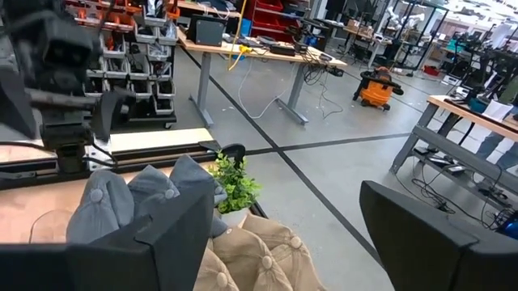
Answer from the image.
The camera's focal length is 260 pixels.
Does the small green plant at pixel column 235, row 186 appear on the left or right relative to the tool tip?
left
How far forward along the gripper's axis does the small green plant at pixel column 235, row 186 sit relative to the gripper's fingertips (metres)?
0.360
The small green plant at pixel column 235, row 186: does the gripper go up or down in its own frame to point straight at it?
down
